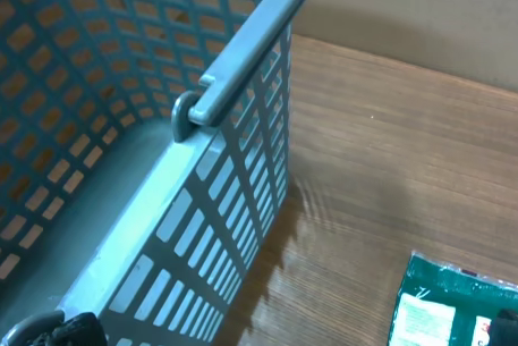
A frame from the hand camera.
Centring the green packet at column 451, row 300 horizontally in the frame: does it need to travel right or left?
Left
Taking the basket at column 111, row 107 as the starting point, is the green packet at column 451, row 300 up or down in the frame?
Down
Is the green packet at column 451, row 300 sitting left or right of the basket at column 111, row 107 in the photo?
Right
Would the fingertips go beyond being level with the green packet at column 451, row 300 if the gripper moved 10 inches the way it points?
Yes
